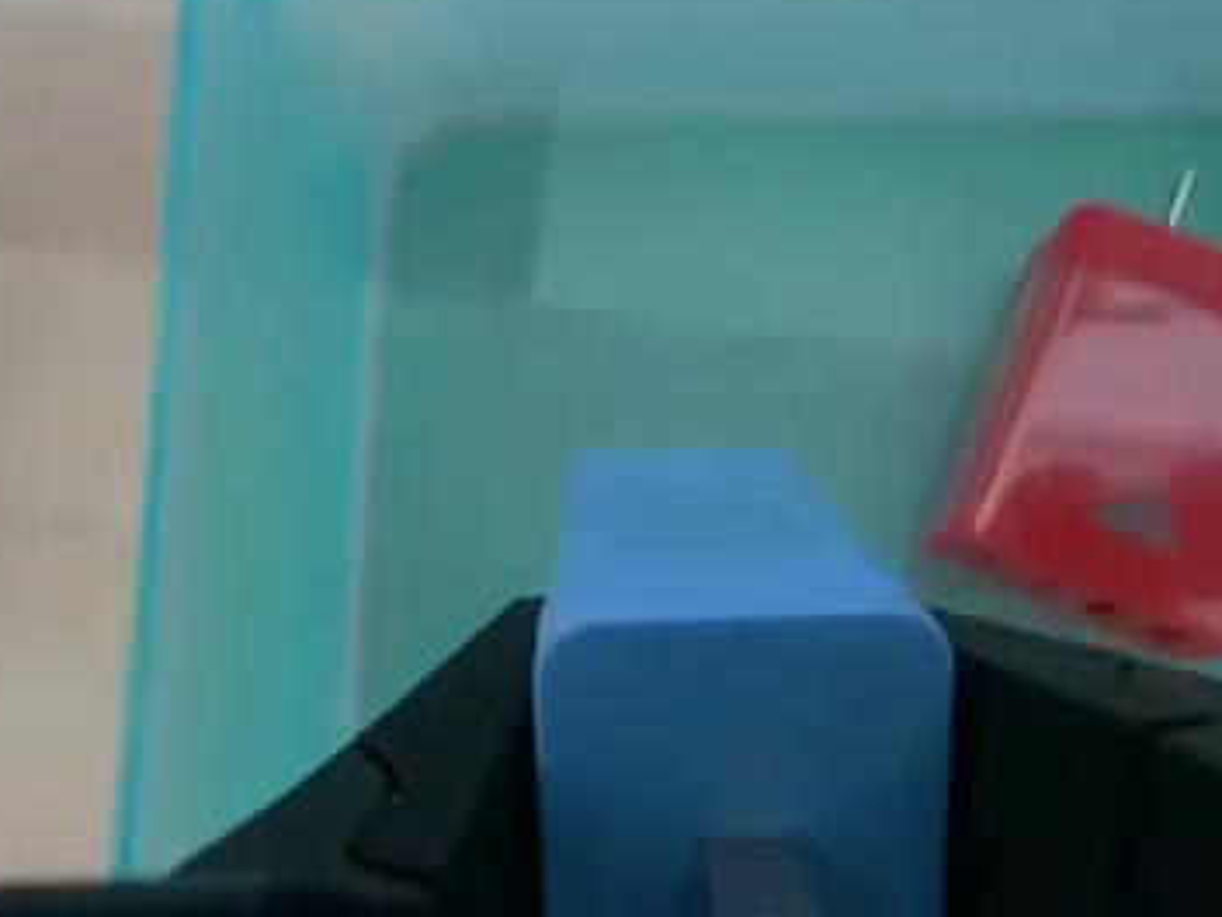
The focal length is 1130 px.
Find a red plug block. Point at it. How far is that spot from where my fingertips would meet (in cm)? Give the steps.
Where the fingertips would meet: at (718, 650), depth ≈ 10.9 cm
Red plug block: at (1175, 373), depth ≈ 15.8 cm
Ahead = object depth - fingertip depth = 15.8 - 10.9 = 4.9 cm
Right of the fingertips ≈ 6.9 cm
Down from the fingertips ≈ -3.0 cm
Straight-line distance = sqrt(ahead^2 + right^2 + down^2) = sqrt(4.9^2 + 6.9^2 + (-3.0)^2) = 9.0 cm
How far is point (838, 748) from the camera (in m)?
0.078
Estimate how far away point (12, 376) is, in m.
0.198
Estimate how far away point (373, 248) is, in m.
0.198
